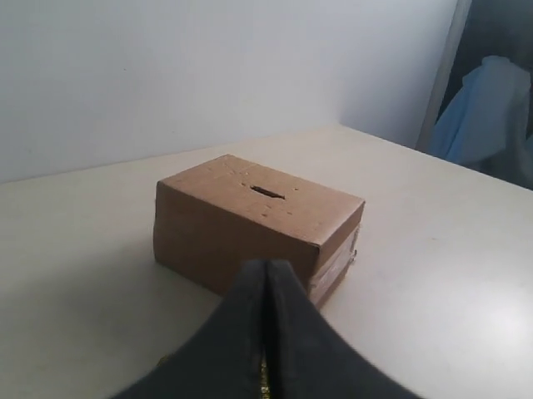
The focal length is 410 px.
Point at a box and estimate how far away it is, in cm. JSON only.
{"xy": [228, 211], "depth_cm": 40.2}
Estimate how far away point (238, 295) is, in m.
0.09
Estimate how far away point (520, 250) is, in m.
0.60
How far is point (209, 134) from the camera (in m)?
0.85
